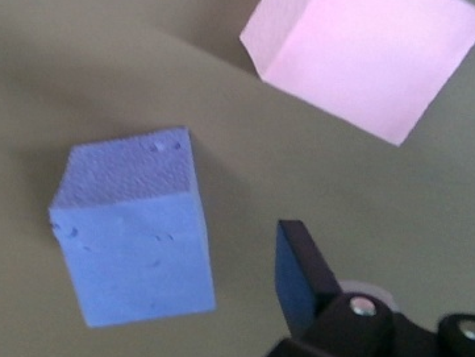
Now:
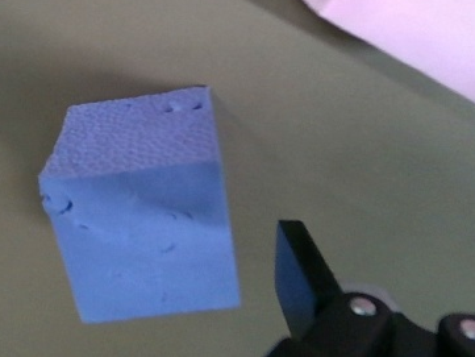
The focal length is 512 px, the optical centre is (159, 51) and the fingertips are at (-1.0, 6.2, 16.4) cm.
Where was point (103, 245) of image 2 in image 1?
[102, 263]
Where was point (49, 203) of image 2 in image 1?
[58, 230]
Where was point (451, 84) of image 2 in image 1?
[368, 128]
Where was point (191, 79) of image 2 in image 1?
[172, 121]
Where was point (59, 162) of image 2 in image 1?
[65, 197]
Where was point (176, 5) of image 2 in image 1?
[158, 62]
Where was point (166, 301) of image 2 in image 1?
[154, 307]
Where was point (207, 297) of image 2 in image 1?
[188, 303]
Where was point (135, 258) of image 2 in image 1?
[128, 272]
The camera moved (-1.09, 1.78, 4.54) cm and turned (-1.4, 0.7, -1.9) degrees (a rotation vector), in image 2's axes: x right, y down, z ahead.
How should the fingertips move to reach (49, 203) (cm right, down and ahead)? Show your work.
In image 1: (58, 230)
Lens distortion: small, but the shift is too small to rely on once the turn is undone
Depth by eye ≈ 15.8 cm
Right of the camera = (x - centre x) × depth / focal length = (49 - 159) × 15.8 / 512 = -3.4 cm
Down from the camera = (y - centre y) × depth / focal length = (203 - 51) × 15.8 / 512 = 4.7 cm
From the fingertips = (right, down, depth) - fingertips = (-3.4, 4.7, 15.8) - (-1.0, 6.2, 16.4) = (-2.4, -1.5, -0.6) cm
Between the fingers? maybe
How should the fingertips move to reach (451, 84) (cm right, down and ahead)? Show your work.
In image 1: (368, 128)
Lens distortion: small
With the camera's turn undone = (368, 128) rotated by (1.4, -0.7, 1.9) degrees = (358, 122)
Parallax in x = 358 - 451 = -93 px
Pixels from centre = 358 - 159 = 199 px
Depth = (focal length × move right - pixels from centre × move ahead) / parallax = (512 × (-1.09) - 199 × 4.54) / (-93) = (-558.08 - 903.46) / (-93) = -1461.54 / (-93) = 15.7 cm
Right of the camera = (x - centre x) × depth / focal length = (451 - 159) × 15.7 / 512 = 9.0 cm
Down from the camera = (y - centre y) × depth / focal length = (84 - 51) × 15.7 / 512 = 1.0 cm
From the fingertips = (right, down, depth) - fingertips = (9.0, 1.0, 15.7) - (-1.0, 6.2, 16.4) = (10.0, -5.2, -0.7) cm
Between the fingers? no
